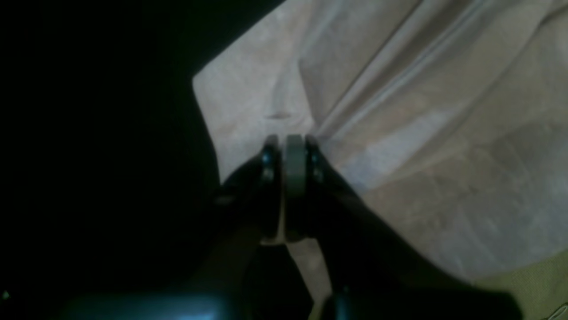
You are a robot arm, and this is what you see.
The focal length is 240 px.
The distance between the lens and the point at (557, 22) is 3.9 inches.
